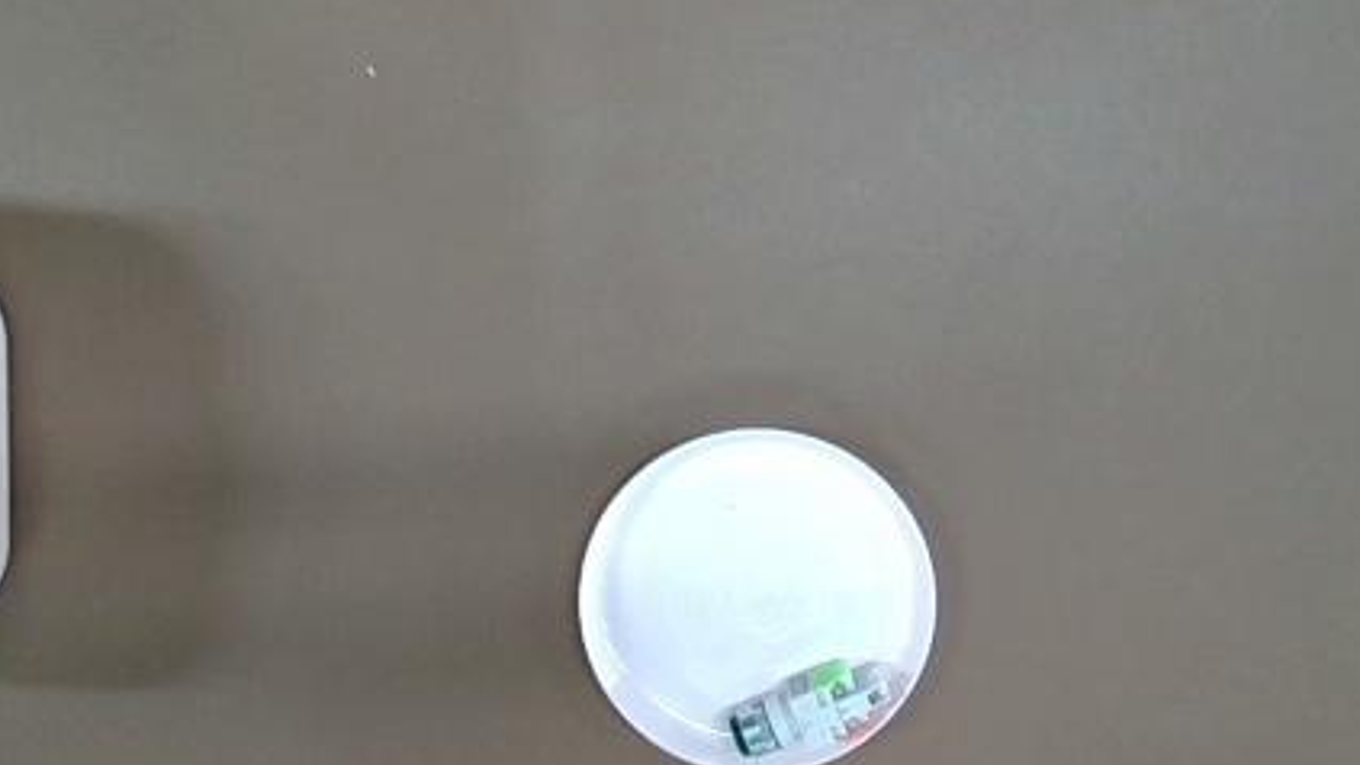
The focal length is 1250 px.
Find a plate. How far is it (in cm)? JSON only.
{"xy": [757, 557], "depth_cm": 65.5}
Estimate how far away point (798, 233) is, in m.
0.635
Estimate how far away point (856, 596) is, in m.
0.655
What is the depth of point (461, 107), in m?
0.631
